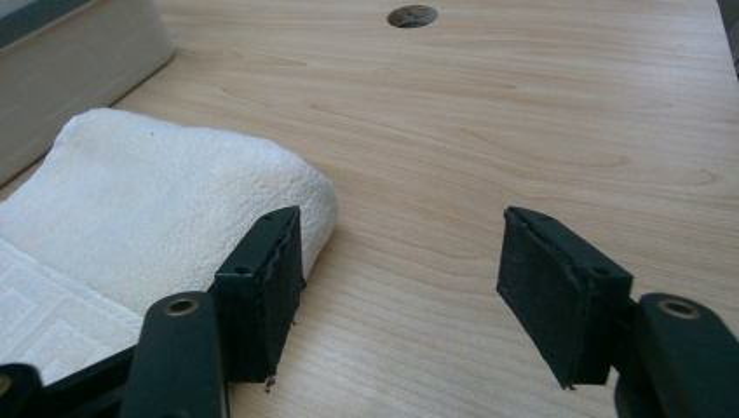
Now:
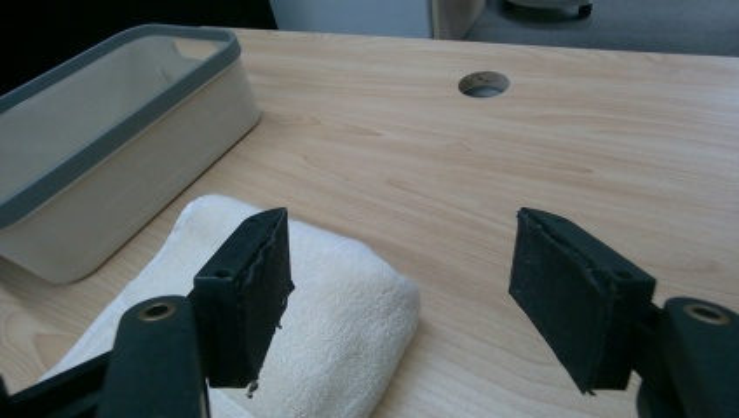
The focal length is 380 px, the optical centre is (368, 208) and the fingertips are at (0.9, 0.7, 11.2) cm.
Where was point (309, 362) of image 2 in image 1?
[202, 252]
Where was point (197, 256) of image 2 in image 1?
[84, 171]
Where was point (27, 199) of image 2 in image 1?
out of view
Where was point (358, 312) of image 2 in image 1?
[261, 202]
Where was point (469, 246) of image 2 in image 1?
[394, 158]
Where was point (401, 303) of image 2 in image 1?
[312, 195]
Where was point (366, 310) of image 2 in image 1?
[272, 201]
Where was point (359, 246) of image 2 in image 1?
[267, 141]
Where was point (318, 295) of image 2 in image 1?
[215, 185]
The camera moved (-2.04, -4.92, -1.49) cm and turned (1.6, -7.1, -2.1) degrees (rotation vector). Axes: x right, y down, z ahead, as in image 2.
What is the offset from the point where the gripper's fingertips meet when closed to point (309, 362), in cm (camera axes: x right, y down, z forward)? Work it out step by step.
Match in image 1: (202, 252)
Lens distortion: small
Corrected for the turn = (202, 252) rotated by (-1.6, 7.1, 2.1) degrees = (253, 256)
Disparity in y = 256 − 362 = -106 px
Pixels from centre = 256 − 208 = 48 px
Depth = (focal length × move down − pixels from centre × move ahead) / disparity = (380 × (-4.92) − 48 × (-1.49)) / (-106) = (-1869.6 − (-71.52)) / (-106) = -1798.08 / (-106) = 17.0 cm
Right of the camera = (x − centre x) × depth / focal length = (309 − 368) × 17.0 / 380 = -2.6 cm
Down from the camera = (y − centre y) × depth / focal length = (362 − 208) × 17.0 / 380 = 6.9 cm
From the fingertips = (right, down, depth) − fingertips = (-2.6, 6.9, 17.0) − (0.9, 0.7, 11.2) = (-3.5, 6.2, 5.8) cm
Between the fingers? no
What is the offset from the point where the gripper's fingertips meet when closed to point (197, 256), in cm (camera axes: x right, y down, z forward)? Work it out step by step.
Match in image 1: (84, 171)
Lens distortion: small
Corrected for the turn = (84, 171) rotated by (-1.6, 7.1, 2.1) degrees = (153, 175)
Disparity in y = 175 − 256 = -81 px
Pixels from centre = 175 − 208 = -33 px
Depth = (focal length × move down − pixels from centre × move ahead) / disparity = (380 × (-4.92) − (-33) × (-1.49)) / (-81) = (-1869.6 − 49.17) / (-81) = -1918.77 / (-81) = 23.7 cm
Right of the camera = (x − centre x) × depth / focal length = (197 − 368) × 23.7 / 380 = -10.7 cm
Down from the camera = (y − centre y) × depth / focal length = (256 − 208) × 23.7 / 380 = 3.0 cm
From the fingertips = (right, down, depth) − fingertips = (-10.7, 3.0, 23.7) − (0.9, 0.7, 11.2) = (-11.6, 2.3, 12.5) cm
Between the fingers? no
